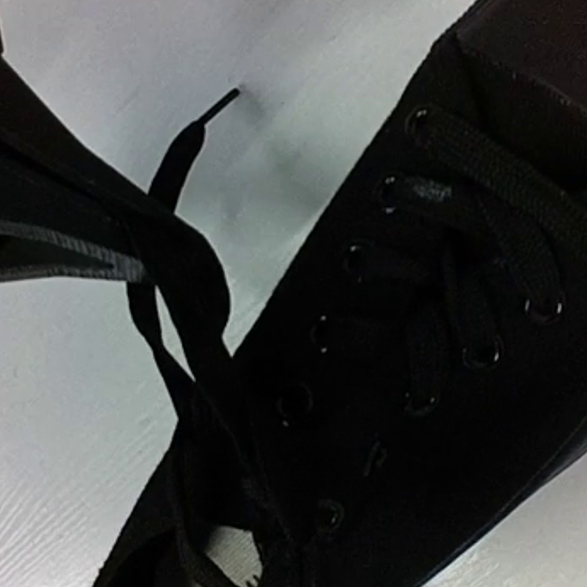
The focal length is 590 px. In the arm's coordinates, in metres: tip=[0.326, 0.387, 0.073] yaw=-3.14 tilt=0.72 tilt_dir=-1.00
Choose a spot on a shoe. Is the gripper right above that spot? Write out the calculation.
Shoe: pixel (509, 266)
Spot straight below the gripper: (372, 513)
Error right in the image: about 0.030 m
Error up in the image: about 0.052 m
Image right, in the arm's axes = (cos(yaw), sin(yaw)) = (cos(-3.14), sin(-3.14)) = (-1.000, -0.002)
Image up, in the arm's axes = (-sin(yaw), cos(yaw)) = (0.002, -1.000)
Move = error right * image right + error up * image up = 0.030 * (-1.000, -0.002) + 0.052 * (0.002, -1.000) = (-0.030, -0.052) m
Goal = tip + move = (0.326, 0.387) + (-0.030, -0.052) = (0.296, 0.335) m
Length of the move = sqrt((-0.030)^2 + (-0.052)^2) = 0.060 m
Lined up (within 0.02 m)? 0.060 >= 0.02, so no
